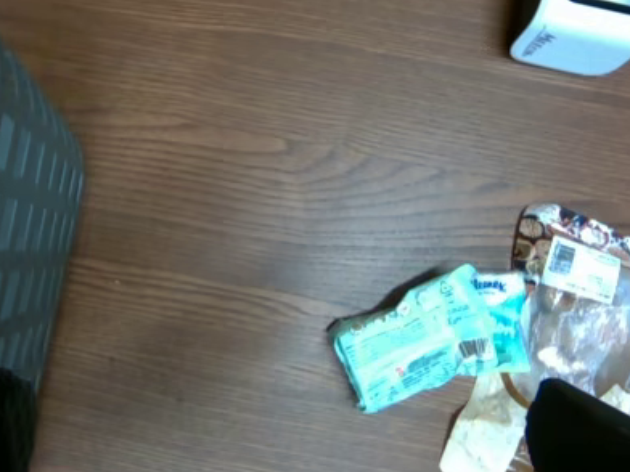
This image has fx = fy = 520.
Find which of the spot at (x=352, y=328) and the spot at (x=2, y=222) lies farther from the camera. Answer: the spot at (x=352, y=328)
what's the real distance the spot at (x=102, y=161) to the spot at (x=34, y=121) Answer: 6.1 inches
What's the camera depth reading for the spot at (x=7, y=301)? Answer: 10.5 inches
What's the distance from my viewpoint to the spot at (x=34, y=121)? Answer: 10.0 inches
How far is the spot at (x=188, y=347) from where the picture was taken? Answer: 16.0 inches
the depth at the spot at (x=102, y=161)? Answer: 16.0 inches
